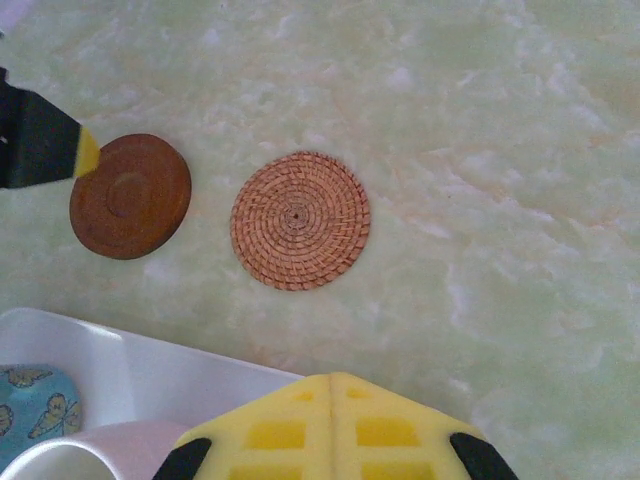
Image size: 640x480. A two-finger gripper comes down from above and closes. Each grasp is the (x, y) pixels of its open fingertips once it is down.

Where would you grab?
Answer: [[224, 380], [234, 340]]

